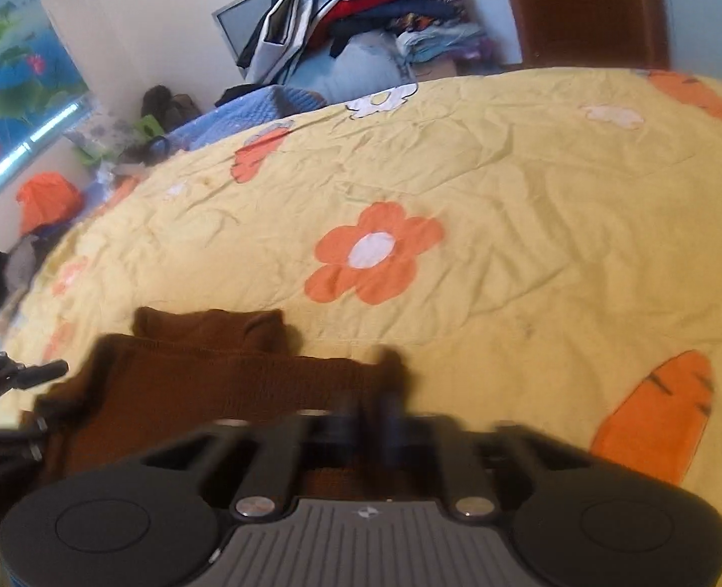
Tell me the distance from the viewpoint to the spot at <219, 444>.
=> 7.5 centimeters.
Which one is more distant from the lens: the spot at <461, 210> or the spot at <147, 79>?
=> The spot at <147, 79> is further.
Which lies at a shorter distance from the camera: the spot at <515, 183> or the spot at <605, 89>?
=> The spot at <515, 183> is nearer the lens.
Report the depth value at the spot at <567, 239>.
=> I'd estimate 19.6 centimeters.
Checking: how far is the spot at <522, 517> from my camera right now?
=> I'd estimate 5.0 centimeters.
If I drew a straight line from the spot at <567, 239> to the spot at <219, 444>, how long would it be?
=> My estimate is 20.7 centimeters.
